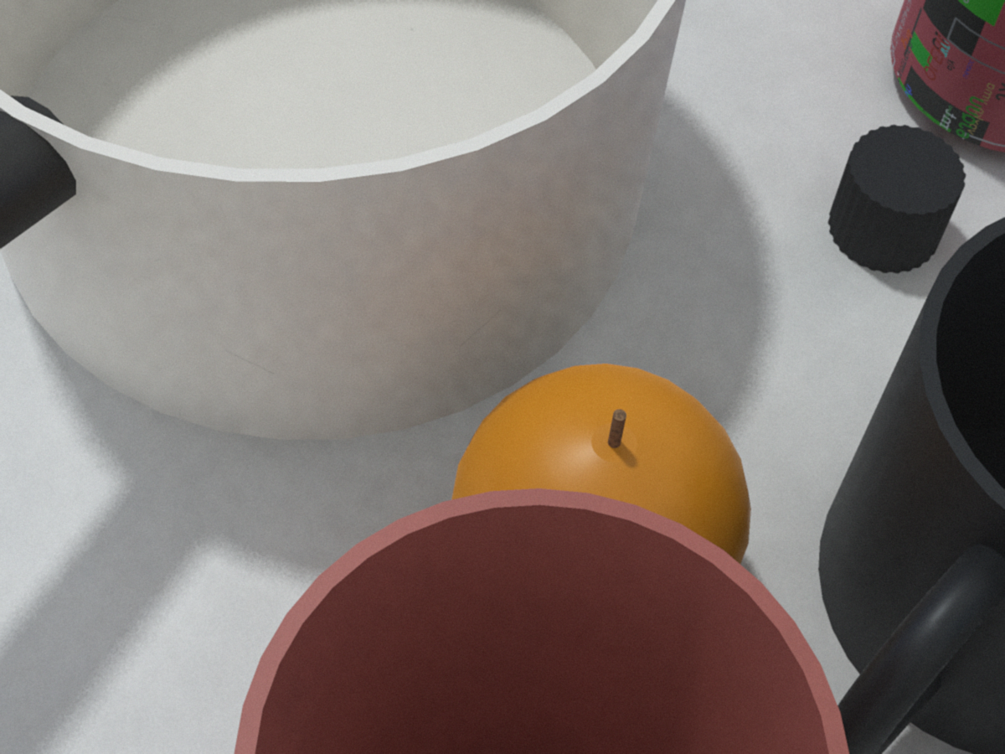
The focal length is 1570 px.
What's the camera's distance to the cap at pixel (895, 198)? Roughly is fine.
0.38m
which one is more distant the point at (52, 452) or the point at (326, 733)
the point at (52, 452)
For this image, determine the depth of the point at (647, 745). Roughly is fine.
0.29m
